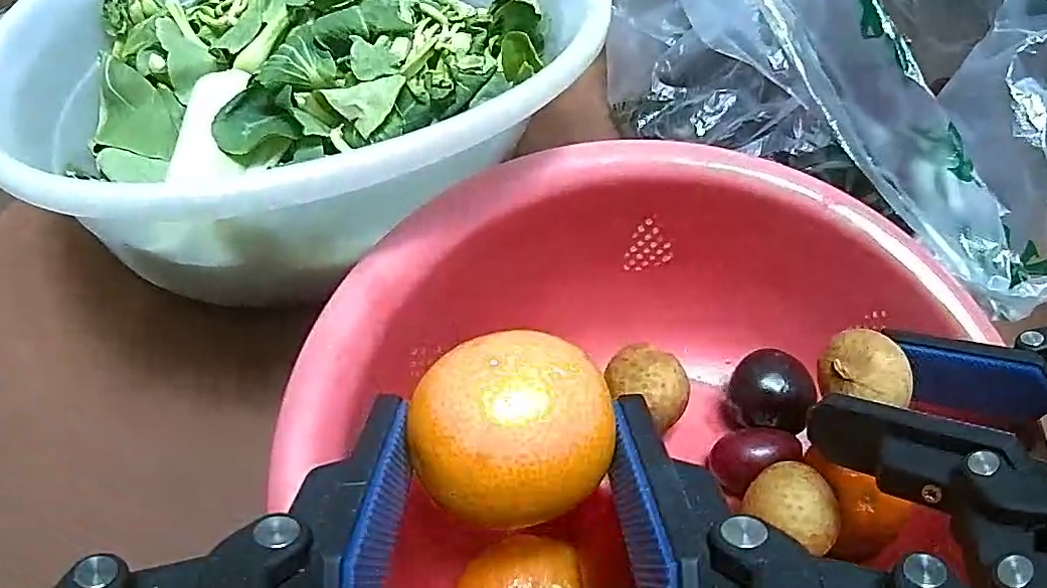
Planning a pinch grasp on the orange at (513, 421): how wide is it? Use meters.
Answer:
0.036 meters
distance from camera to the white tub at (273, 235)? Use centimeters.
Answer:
14.8 centimeters
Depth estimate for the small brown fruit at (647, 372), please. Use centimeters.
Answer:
16.7 centimeters
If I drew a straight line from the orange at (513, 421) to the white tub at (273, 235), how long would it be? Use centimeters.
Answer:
8.3 centimeters
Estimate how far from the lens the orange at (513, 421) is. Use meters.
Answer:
0.100 meters
